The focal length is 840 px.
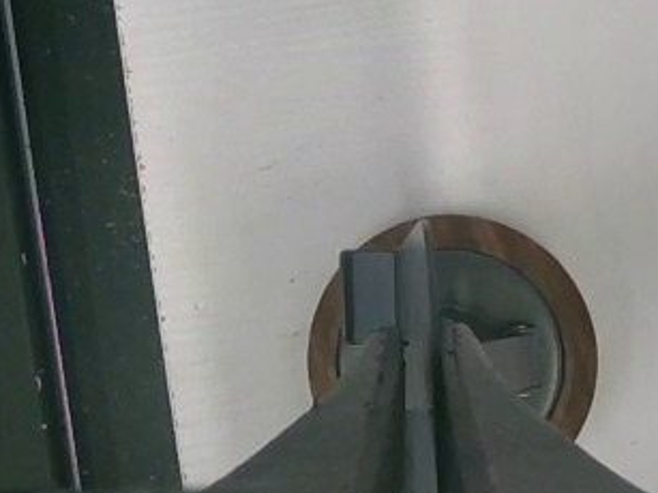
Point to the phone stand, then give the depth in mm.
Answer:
[536,281], 275 mm

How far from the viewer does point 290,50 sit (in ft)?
0.92

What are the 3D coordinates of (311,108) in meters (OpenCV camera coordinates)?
(-0.005, -0.046, 0.279)

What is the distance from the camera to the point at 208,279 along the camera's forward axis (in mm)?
282

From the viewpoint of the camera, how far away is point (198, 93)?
0.918 feet

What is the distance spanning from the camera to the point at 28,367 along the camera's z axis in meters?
0.28

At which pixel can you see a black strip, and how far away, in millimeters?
[61, 148], 281 millimeters

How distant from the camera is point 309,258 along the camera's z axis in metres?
0.28

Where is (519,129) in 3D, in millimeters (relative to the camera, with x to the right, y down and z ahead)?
(65, -40, 279)

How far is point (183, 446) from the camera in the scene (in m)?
0.28

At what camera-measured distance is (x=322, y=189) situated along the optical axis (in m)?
0.28

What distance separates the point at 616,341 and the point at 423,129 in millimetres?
99

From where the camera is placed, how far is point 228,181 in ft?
0.92

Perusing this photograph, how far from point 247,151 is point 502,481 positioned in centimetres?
21.3

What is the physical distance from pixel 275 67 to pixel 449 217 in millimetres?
76

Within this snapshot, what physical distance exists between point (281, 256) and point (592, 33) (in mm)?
130
